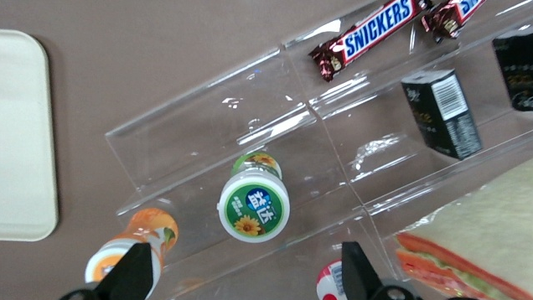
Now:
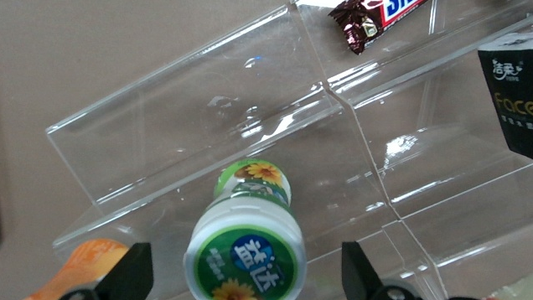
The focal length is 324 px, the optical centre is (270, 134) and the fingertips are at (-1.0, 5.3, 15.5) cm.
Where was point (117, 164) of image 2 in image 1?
[156, 160]
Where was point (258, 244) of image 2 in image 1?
[261, 193]
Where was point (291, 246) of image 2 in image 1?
[280, 196]
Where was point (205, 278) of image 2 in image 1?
[231, 215]
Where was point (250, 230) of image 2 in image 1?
[257, 185]
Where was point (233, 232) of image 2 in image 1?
[247, 186]
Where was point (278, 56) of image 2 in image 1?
[273, 83]
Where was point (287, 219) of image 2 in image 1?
[278, 181]
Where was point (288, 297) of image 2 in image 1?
[279, 227]
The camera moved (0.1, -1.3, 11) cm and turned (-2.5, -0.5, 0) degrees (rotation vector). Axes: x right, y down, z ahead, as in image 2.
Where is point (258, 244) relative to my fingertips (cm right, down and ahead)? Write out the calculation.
In image 1: (261, 193)
Lens distortion: small
Corrected for the turn = (261, 193) rotated by (2.5, 0.5, 0) degrees = (264, 178)
Shift in y = 178 - 244 = -66 px
Pixels from centre = 178 - 134 = 44 px
Depth = (focal length * move down - pixels from centre * move ahead) / shift = (324 * (-1.3) - 44 * 11) / (-66) = (-421.2 - 484) / (-66) = -905.2 / (-66) = 13.7 cm
Right of the camera = (x - centre x) * depth / focal length = (258 - 270) * 13.7 / 324 = -0.5 cm
Down from the camera = (y - centre y) * depth / focal length = (244 - 134) * 13.7 / 324 = 4.7 cm
From the fingertips = (right, down, depth) - fingertips = (-0.5, 4.7, 13.7) - (-1.0, 5.3, 15.5) = (0.5, -0.6, -1.8) cm
Would closing now pinch that exact spot? yes
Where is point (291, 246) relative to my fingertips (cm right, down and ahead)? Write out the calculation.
In image 1: (280, 196)
Lens distortion: small
Corrected for the turn = (280, 196) rotated by (2.5, 0.5, 0) degrees = (283, 181)
Shift in y = 181 - 246 = -65 px
Pixels from centre = 181 - 134 = 47 px
Depth = (focal length * move down - pixels from centre * move ahead) / shift = (324 * (-1.3) - 47 * 11) / (-65) = (-421.2 - 517) / (-65) = -938.2 / (-65) = 14.4 cm
Right of the camera = (x - centre x) * depth / focal length = (291 - 270) * 14.4 / 324 = 0.9 cm
Down from the camera = (y - centre y) * depth / focal length = (246 - 134) * 14.4 / 324 = 5.0 cm
From the fingertips = (right, down, depth) - fingertips = (0.9, 5.0, 14.4) - (-1.0, 5.3, 15.5) = (1.9, -0.3, -1.1) cm
Would closing now pinch that exact spot? yes
